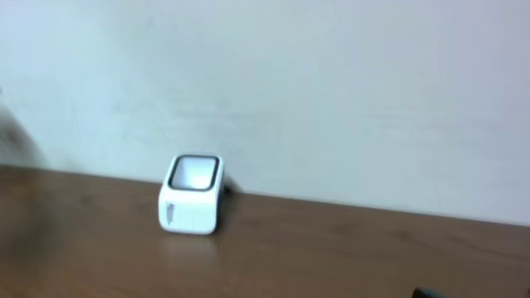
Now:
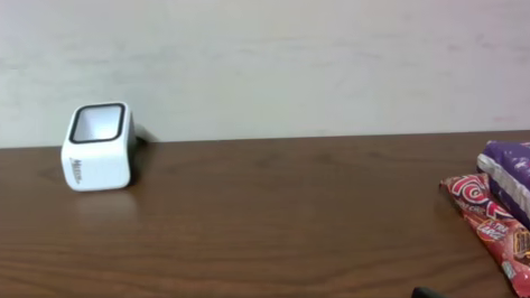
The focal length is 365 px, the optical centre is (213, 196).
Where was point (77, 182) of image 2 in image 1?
[168, 222]
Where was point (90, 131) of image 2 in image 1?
[186, 179]
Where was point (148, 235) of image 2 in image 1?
[227, 286]
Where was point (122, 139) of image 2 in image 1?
[214, 191]
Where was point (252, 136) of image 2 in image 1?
[332, 199]
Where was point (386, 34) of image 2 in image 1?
[485, 123]
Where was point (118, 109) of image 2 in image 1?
[213, 161]
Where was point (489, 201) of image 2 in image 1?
out of view
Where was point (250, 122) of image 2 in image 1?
[332, 187]
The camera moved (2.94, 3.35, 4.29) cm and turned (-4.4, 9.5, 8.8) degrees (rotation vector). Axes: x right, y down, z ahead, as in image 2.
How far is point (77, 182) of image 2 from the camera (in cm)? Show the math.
In image 1: (168, 222)
Lens distortion: small
Corrected for the turn = (168, 222) rotated by (4.4, -9.5, -8.8) degrees = (108, 206)
Disparity in x = 108 − 77 = 31 px
Pixels from centre = 108 − 213 = -105 px
Depth = (focal length × move right − pixels from centre × move ahead) ÷ disparity = (365 × 2.94 − (-105) × 4.29) ÷ 31 = (1073.1 − (-450.45)) ÷ 31 = 1523.55 ÷ 31 = 49.1 cm
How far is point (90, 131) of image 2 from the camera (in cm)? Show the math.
In image 1: (186, 179)
Lens distortion: small
Corrected for the turn = (186, 179) rotated by (4.4, -9.5, -8.8) degrees = (119, 159)
Disparity in x = 119 − 90 = 29 px
Pixels from centre = 119 − 213 = -94 px
Depth = (focal length × move right − pixels from centre × move ahead) ÷ disparity = (365 × 2.94 − (-94) × 4.29) ÷ 29 = (1073.1 − (-403.26)) ÷ 29 = 1476.36 ÷ 29 = 50.9 cm
